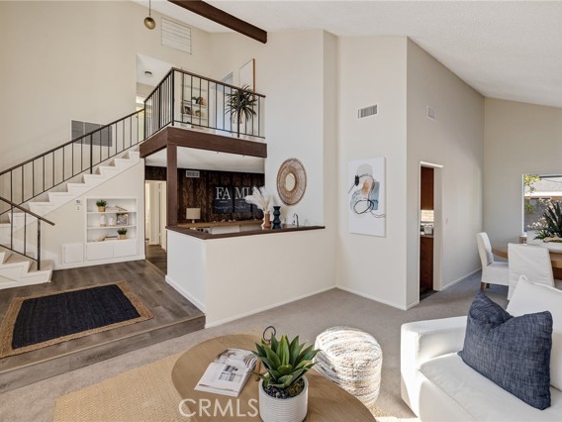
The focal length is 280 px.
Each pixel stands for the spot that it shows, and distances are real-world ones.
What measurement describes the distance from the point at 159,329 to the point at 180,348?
33 cm

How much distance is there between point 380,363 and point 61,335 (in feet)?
9.99

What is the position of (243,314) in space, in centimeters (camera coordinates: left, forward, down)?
(47, 363, 135)

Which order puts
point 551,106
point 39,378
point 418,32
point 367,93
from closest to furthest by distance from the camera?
point 39,378
point 418,32
point 367,93
point 551,106

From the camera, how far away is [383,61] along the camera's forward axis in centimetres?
400

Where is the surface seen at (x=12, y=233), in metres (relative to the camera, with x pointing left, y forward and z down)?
(4.73, 5.07, 0.40)

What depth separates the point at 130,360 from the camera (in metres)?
2.65

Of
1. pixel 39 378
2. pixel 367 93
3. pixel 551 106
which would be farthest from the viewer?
pixel 551 106

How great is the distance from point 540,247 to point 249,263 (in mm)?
3682

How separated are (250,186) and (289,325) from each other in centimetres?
544

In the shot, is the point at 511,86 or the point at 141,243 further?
the point at 141,243

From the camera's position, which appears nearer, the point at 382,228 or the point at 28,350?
the point at 28,350

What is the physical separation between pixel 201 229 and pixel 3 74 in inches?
193

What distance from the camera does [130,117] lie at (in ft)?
23.2

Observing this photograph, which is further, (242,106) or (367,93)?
(242,106)

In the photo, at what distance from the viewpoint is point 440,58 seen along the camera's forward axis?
430cm

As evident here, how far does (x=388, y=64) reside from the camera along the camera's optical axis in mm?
3946

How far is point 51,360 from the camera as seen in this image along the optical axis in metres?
2.47

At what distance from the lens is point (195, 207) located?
7429 mm

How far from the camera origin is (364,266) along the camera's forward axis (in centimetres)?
429

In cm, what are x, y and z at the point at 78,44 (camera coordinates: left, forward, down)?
(451, 637, -373)

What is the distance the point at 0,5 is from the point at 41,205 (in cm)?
404

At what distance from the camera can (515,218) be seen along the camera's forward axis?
5.55 meters
